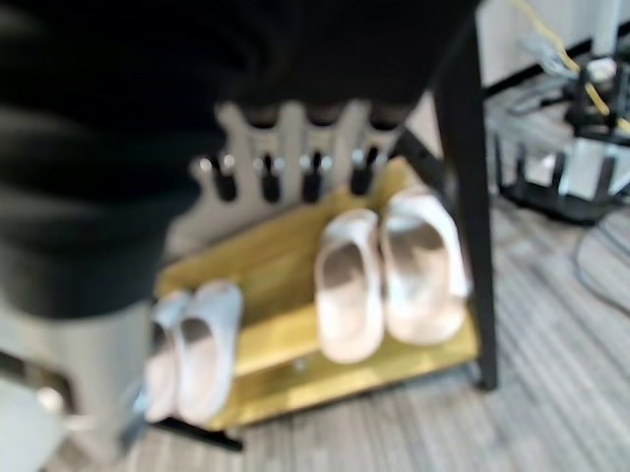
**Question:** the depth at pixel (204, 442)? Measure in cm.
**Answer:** 64.7 cm

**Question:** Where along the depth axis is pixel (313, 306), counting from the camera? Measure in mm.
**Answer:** 479 mm

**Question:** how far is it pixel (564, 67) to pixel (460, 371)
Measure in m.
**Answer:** 1.069 m

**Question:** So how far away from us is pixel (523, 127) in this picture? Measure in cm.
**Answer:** 96.6 cm

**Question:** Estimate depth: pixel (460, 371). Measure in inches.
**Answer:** 25.0 in

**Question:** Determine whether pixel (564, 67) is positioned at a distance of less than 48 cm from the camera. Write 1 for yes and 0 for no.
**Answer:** 0

